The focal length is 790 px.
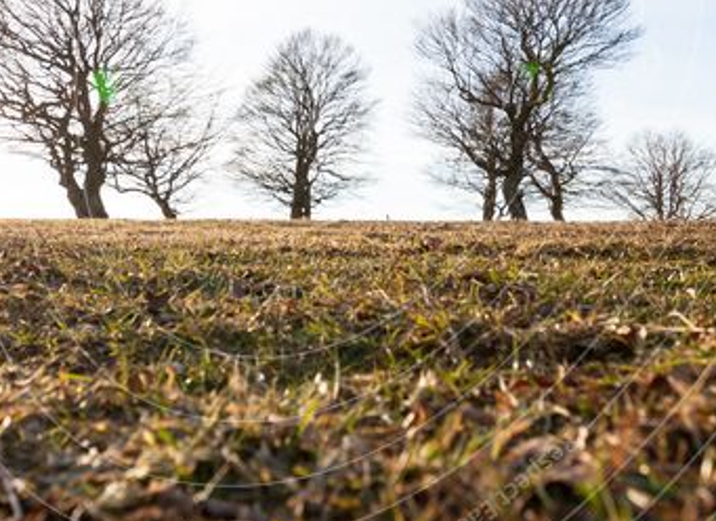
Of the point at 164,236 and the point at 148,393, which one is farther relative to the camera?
the point at 164,236

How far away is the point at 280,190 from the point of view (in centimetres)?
4113

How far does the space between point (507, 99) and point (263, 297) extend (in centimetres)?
3112

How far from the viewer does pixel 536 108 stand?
3454cm

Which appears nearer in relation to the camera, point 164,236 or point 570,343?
point 570,343

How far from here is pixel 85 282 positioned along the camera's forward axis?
6.19m

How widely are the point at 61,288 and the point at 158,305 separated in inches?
37.6

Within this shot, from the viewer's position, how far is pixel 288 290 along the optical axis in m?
5.84

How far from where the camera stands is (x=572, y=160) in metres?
37.4

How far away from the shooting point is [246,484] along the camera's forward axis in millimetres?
2579

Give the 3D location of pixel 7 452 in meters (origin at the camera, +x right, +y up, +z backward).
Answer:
(-1.21, -0.64, -2.82)

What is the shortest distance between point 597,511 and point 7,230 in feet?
32.1

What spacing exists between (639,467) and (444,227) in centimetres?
1062

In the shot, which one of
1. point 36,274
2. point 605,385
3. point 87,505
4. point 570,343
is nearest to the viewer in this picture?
point 87,505

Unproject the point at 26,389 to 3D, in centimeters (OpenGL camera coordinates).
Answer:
(-144, -54, -351)

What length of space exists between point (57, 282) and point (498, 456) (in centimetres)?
459

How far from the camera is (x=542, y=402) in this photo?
9.86 feet

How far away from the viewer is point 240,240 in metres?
9.48

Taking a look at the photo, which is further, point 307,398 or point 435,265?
point 435,265

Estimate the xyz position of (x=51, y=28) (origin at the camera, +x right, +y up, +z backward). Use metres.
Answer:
(-12.48, 9.41, -30.58)

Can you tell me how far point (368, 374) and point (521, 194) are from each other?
119 feet

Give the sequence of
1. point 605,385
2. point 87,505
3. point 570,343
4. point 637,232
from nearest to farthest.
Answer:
1. point 87,505
2. point 605,385
3. point 570,343
4. point 637,232

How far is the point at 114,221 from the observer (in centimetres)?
1517
